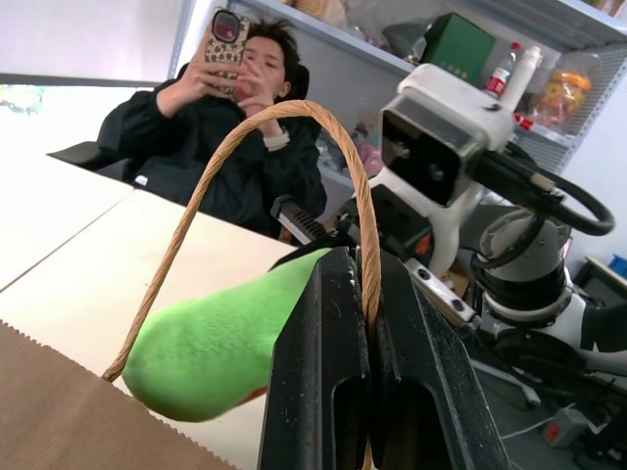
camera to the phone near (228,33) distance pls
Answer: around 81.4 cm
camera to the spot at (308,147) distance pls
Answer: around 97.2 cm
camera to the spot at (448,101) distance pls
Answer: around 16.2 cm
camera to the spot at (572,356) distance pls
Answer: around 31.1 cm
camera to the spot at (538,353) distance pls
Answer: around 31.9 cm
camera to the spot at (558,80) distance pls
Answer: around 128.5 cm
